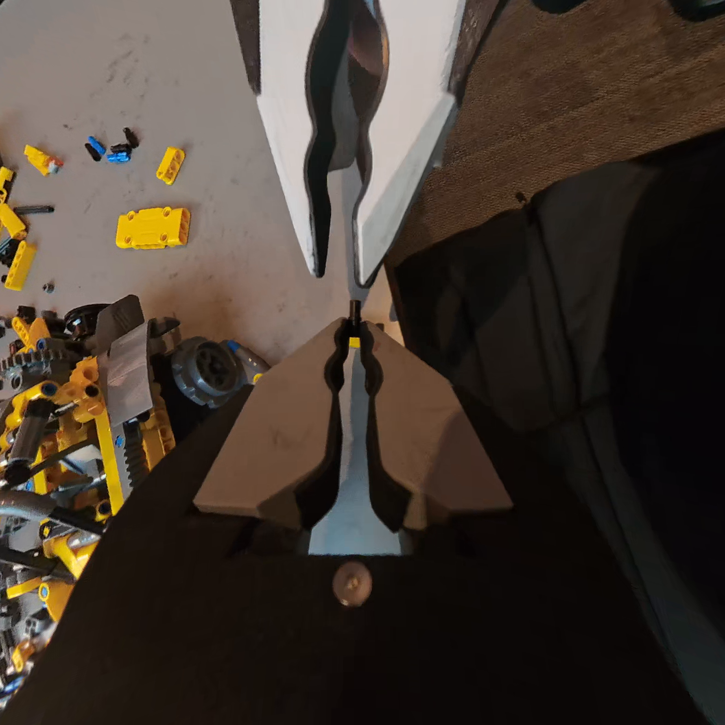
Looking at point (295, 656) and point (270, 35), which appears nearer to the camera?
point (295, 656)

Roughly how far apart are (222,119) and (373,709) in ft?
0.914

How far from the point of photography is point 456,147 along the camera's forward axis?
2.761 ft

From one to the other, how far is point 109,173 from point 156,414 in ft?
0.673

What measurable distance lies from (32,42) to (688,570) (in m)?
0.625

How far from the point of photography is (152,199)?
22.3 cm

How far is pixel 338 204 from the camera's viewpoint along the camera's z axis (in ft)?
0.590

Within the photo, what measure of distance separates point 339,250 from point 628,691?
0.578ft

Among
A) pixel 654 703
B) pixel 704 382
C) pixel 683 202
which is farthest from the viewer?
pixel 683 202

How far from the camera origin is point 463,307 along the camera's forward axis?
268mm

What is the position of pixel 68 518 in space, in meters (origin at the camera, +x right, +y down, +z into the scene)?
(-0.110, 0.058, 0.121)

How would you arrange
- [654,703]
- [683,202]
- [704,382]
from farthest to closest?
[683,202] > [704,382] > [654,703]

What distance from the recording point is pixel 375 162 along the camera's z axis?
4.11 inches

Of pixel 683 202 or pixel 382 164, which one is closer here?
pixel 382 164

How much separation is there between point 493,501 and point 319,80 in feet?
0.446

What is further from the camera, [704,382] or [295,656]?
[704,382]

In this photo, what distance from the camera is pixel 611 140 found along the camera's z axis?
736mm

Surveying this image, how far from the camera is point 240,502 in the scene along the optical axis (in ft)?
0.213

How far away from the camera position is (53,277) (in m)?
0.250

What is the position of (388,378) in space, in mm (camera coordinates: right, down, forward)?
(8, 5, 98)

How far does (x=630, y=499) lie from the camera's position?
0.653 feet

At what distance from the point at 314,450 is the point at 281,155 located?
4.10 inches

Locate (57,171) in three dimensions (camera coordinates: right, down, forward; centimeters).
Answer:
(-24.9, -15.5, 25.8)
